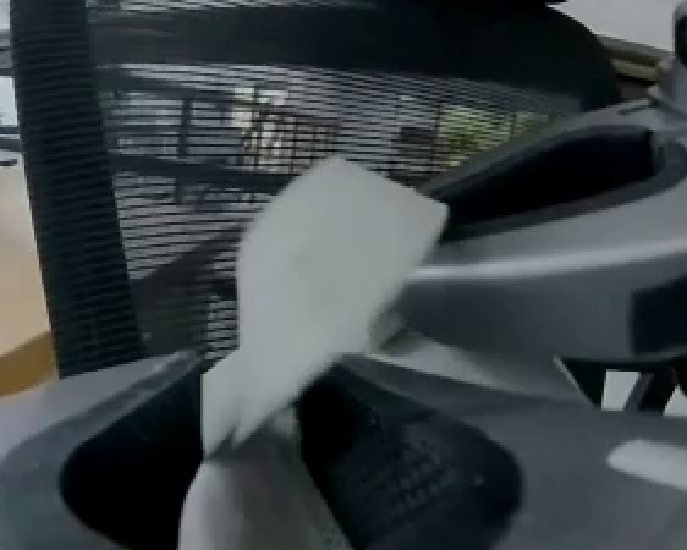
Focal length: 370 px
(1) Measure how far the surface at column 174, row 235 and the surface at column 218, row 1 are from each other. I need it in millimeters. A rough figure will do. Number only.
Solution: 133
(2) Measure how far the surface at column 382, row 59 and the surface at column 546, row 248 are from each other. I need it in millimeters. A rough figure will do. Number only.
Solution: 195
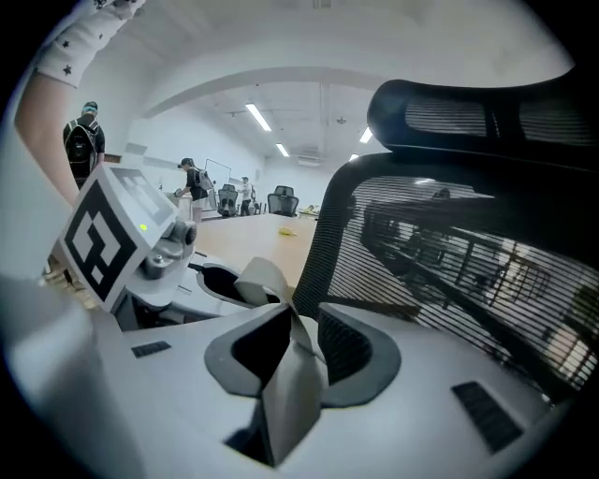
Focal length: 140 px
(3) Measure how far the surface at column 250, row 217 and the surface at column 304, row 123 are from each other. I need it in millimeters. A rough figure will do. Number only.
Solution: 3919
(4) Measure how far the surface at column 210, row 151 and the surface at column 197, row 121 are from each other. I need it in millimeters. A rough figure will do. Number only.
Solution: 864
